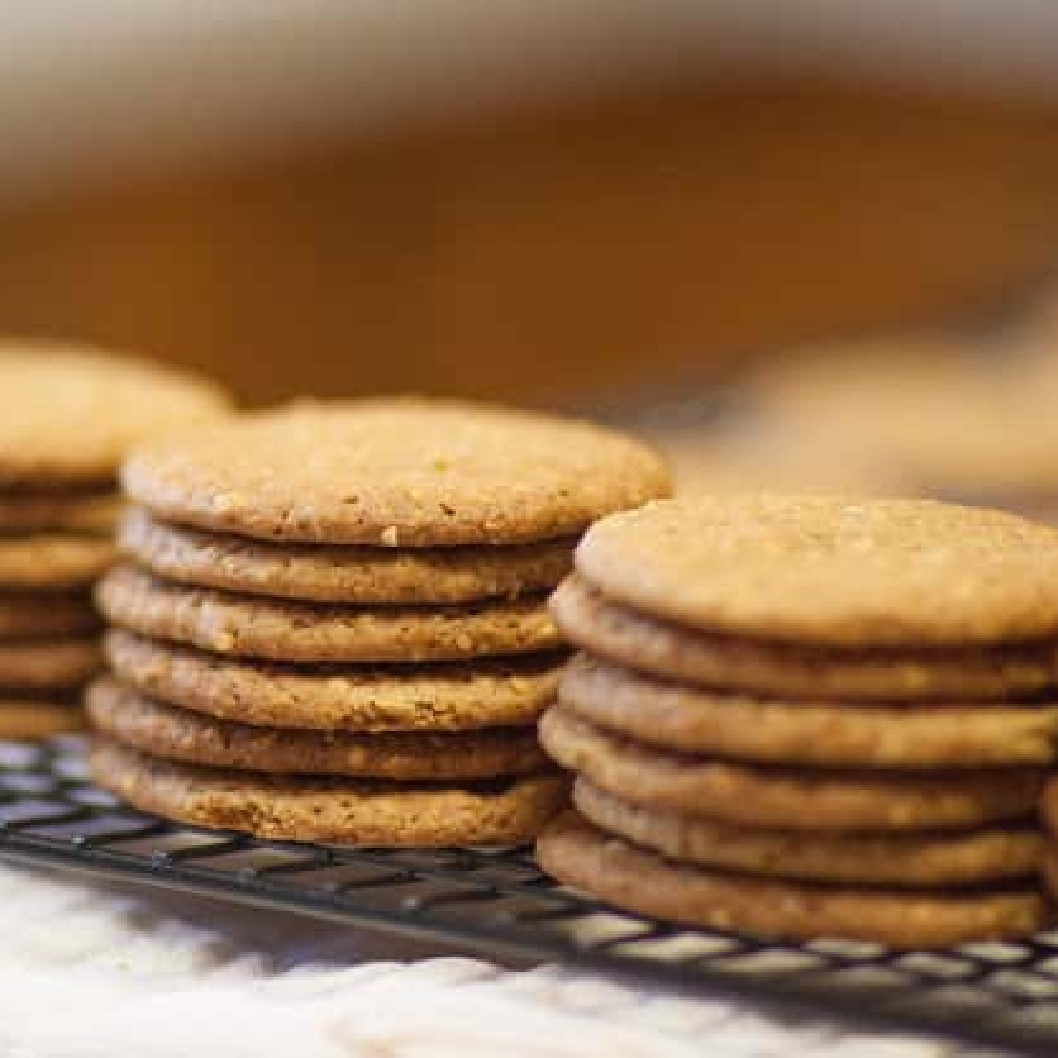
Along the viewing direction, how far away is the cookie at x=396, y=474? Give it in m. Leave out the unit. Answer: 0.461
Determine the length of the cookie at x=396, y=474. Give it in m. Leave out the unit. Answer: 0.070
